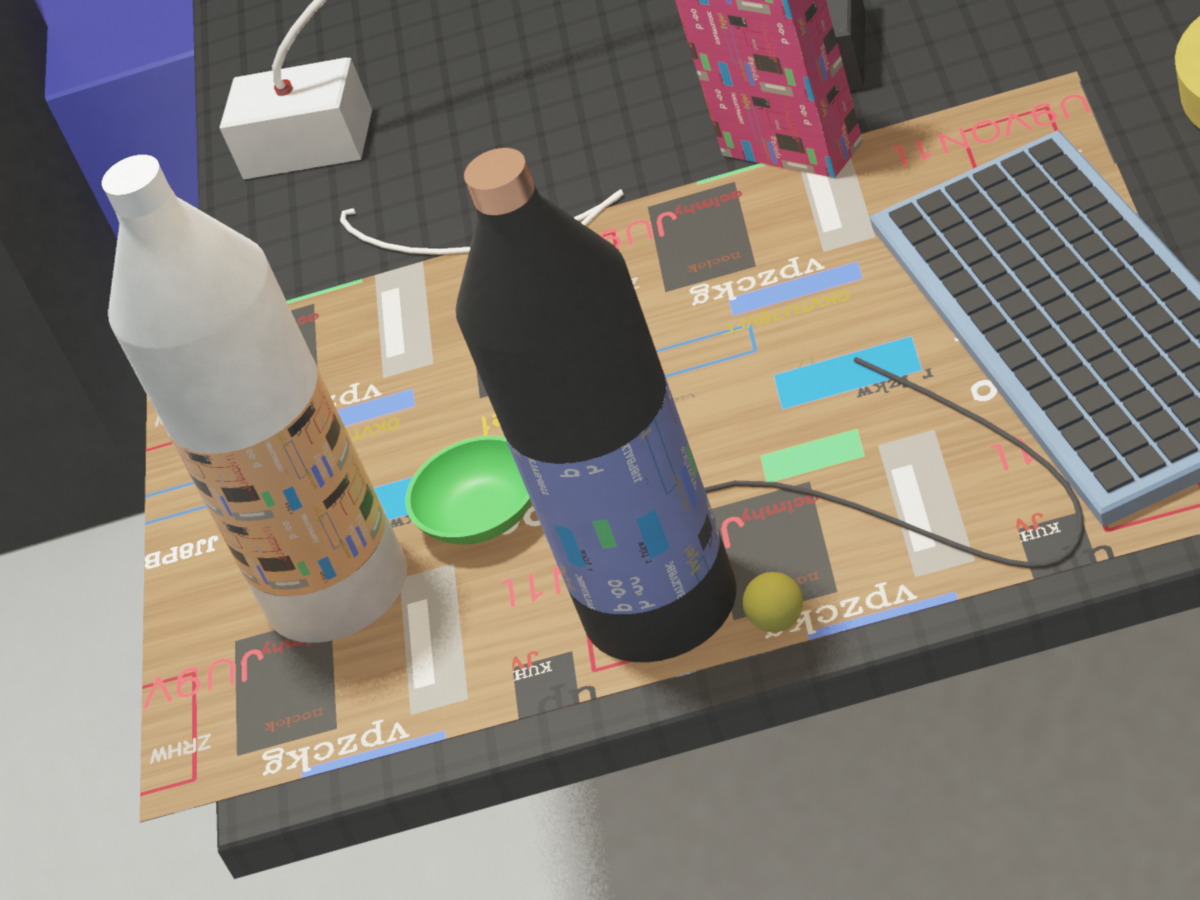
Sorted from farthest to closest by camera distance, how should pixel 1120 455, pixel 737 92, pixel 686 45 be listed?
pixel 686 45 > pixel 737 92 > pixel 1120 455

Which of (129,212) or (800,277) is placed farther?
(800,277)

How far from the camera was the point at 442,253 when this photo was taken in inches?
68.97

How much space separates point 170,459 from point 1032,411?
54.3cm

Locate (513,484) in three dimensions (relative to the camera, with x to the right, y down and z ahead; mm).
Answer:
(-50, 20, 1573)

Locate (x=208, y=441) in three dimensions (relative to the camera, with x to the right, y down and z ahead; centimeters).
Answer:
(-20.7, -0.4, 142.3)

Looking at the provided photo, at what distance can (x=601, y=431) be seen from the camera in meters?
1.336

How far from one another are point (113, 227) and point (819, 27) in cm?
166.3

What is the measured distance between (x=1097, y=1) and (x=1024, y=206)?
223 millimetres

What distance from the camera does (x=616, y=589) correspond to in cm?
141.3

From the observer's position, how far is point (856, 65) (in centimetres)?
174.3

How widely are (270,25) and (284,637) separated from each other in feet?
2.077

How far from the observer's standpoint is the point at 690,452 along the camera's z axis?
1.405 metres

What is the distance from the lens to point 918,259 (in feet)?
5.262

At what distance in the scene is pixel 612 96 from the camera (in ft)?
6.000

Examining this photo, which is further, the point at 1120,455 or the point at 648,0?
the point at 648,0

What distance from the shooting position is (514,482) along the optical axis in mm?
1573
